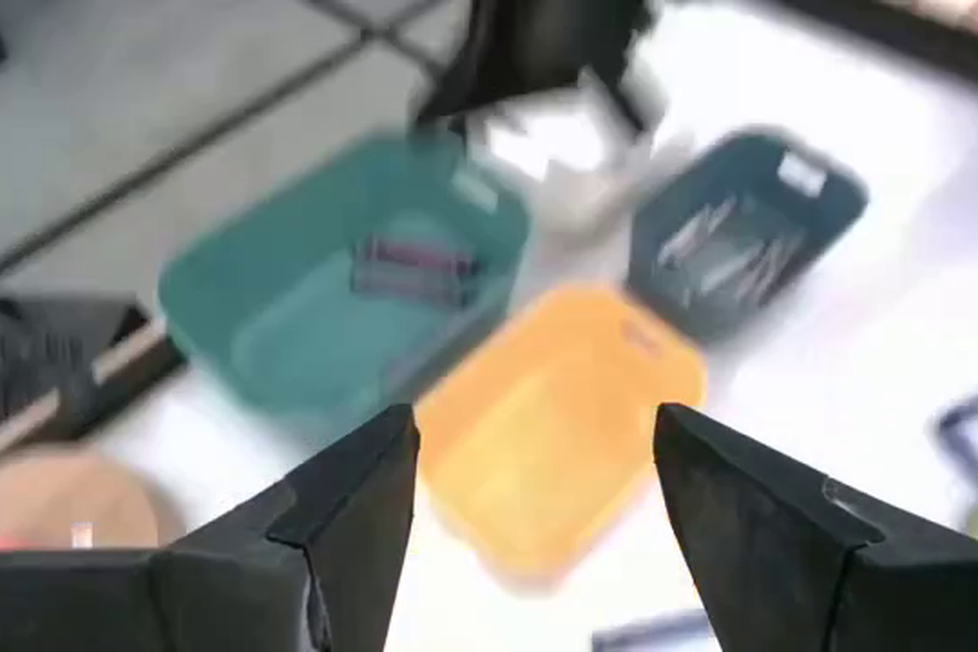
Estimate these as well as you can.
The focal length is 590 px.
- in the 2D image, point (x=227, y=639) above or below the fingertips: Below
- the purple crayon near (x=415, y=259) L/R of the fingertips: Left
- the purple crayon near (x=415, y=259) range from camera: 43.1 centimeters
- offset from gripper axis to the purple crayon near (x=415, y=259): Left: 6.0 centimeters and down: 4.2 centimeters
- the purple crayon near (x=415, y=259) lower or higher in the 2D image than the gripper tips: Higher
